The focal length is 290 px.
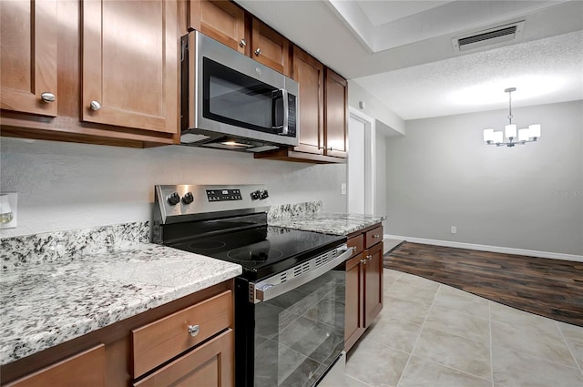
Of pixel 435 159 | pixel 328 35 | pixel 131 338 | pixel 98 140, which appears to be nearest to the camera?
pixel 131 338

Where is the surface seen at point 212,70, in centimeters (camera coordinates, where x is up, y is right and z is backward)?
(54, -34, -126)

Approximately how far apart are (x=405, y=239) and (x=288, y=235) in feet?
15.2

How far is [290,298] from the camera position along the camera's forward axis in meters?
1.26

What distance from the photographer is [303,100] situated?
2000 millimetres

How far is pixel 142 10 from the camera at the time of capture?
3.51 feet

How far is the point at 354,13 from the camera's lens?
1.90 metres

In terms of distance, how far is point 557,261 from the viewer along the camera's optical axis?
4305mm

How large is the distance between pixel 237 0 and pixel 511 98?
4384 mm

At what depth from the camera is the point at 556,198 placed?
4406 mm

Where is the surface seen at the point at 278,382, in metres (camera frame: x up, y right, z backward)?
(-0.80, -0.06, -1.22)

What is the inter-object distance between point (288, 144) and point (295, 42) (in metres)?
0.74

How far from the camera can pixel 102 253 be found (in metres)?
1.20

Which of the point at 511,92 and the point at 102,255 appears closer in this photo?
the point at 102,255

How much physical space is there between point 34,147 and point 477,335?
9.85ft

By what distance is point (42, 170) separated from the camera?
1.08 m

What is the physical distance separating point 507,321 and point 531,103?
361cm

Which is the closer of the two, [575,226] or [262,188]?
[262,188]

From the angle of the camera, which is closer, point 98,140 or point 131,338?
point 131,338

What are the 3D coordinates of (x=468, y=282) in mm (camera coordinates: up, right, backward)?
(-1071, 2125, -3449)

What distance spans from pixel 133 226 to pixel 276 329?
798 millimetres

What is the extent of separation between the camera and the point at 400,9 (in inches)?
82.8

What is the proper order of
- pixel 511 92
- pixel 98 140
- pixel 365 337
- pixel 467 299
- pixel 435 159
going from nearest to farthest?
pixel 98 140 → pixel 365 337 → pixel 467 299 → pixel 511 92 → pixel 435 159
